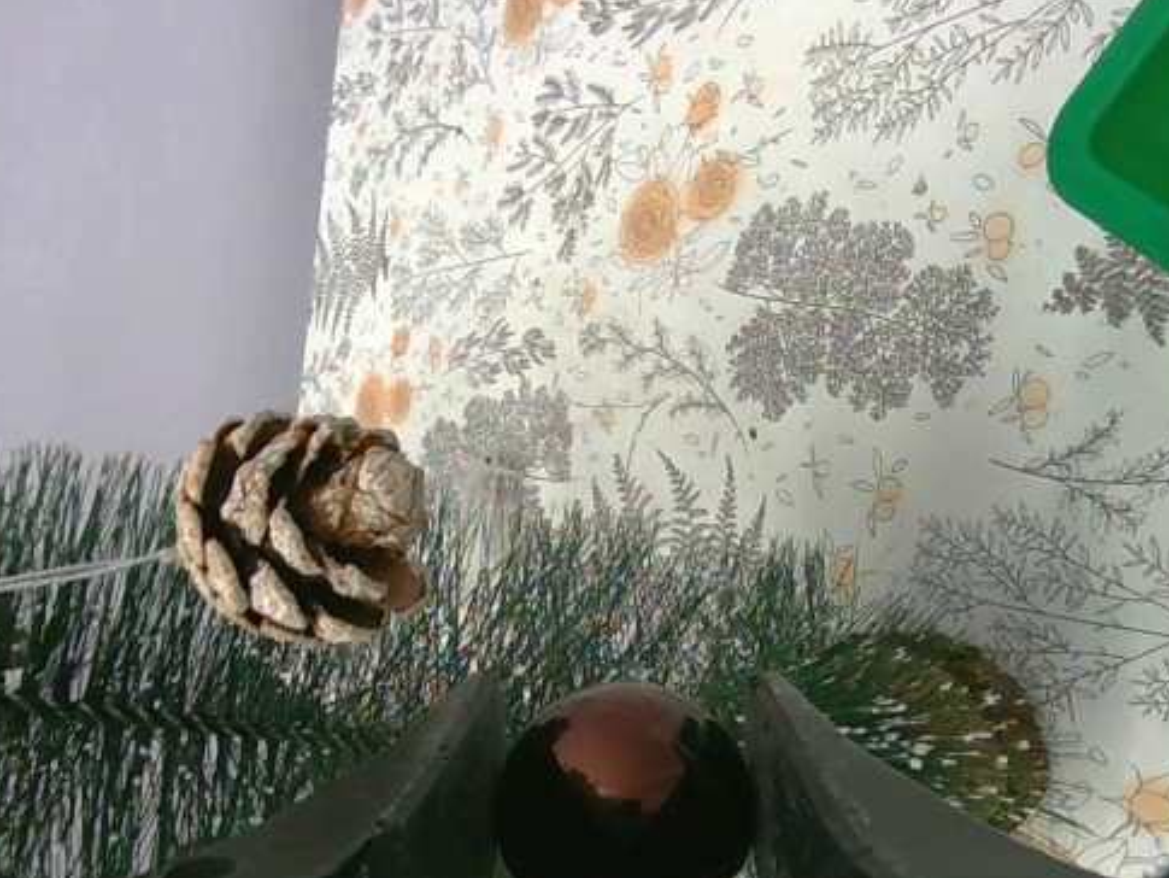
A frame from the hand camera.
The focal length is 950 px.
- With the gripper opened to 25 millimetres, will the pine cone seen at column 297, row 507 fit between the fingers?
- no
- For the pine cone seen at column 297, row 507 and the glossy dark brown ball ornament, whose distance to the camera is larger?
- the pine cone
